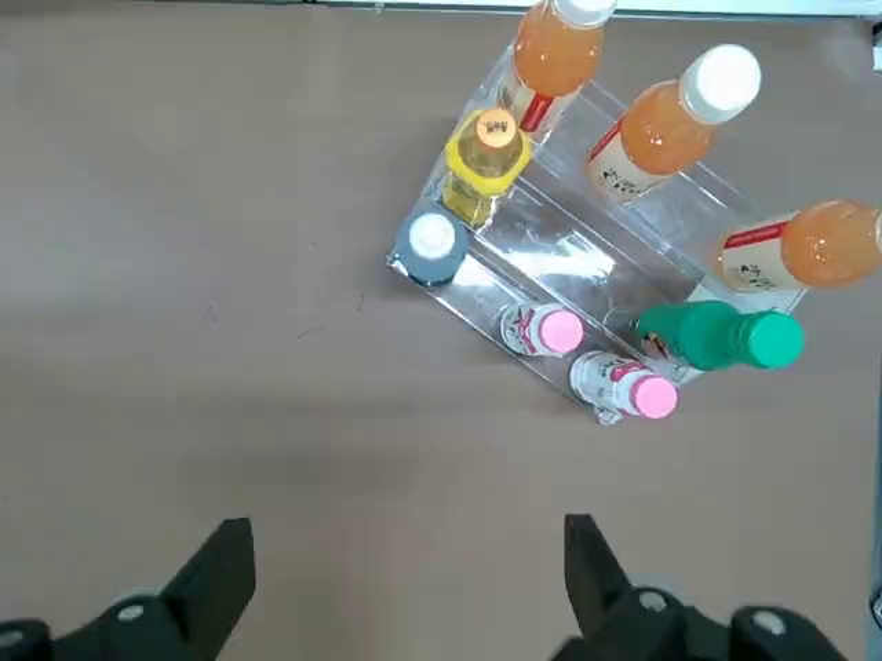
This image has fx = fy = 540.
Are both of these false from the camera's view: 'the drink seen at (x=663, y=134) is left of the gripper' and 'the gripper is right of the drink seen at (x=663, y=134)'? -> yes
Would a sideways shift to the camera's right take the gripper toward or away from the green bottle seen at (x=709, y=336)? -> toward
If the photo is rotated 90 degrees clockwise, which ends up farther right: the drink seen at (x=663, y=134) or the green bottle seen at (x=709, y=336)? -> the drink
